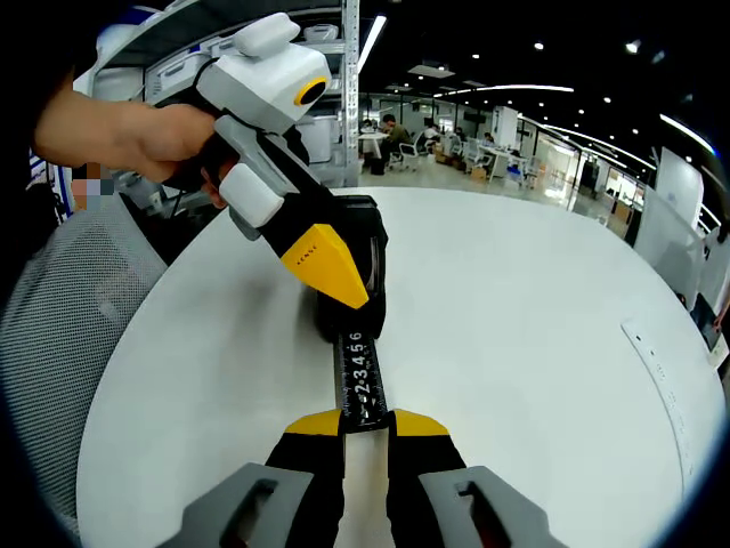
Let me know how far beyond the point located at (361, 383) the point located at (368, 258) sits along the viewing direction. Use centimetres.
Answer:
2.5
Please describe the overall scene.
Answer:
A white table with a curved edge fills much of the view, with a mesh-backed chair on the left and metal shelving holding pale bins behind it. Beyond the table is an open office with a dark ceiling and bright strip lights, where people are seated at desks. In the foreground, a hand-held gripper and the jaws at the bottom of the view are positioned at a black numbered strip.
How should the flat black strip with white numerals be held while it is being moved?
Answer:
Firmly, by its two ends.
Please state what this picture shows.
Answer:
Two gripper devices with yellow parts, one of them held by a person, meet at a black strip marked with white numerals above a white table.
